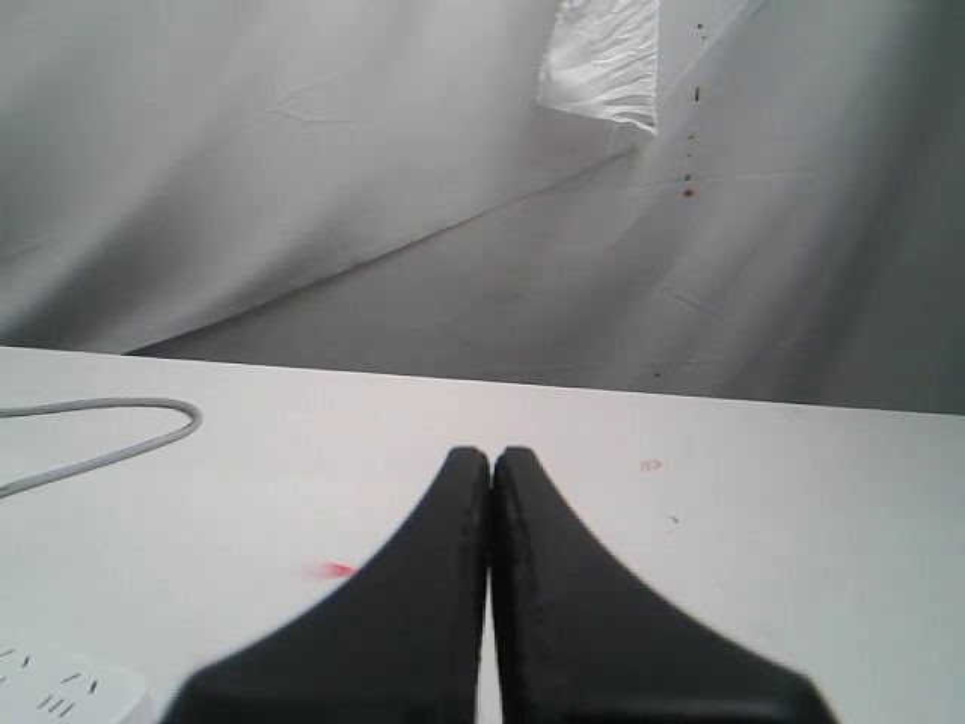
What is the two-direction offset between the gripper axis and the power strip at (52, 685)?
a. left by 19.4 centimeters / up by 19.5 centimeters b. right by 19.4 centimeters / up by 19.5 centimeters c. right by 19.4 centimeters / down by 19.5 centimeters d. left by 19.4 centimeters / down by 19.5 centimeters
d
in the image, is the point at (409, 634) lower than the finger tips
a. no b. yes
b
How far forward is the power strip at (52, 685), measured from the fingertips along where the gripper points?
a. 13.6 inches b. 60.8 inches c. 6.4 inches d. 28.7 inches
c
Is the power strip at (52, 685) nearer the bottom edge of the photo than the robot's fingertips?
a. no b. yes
b
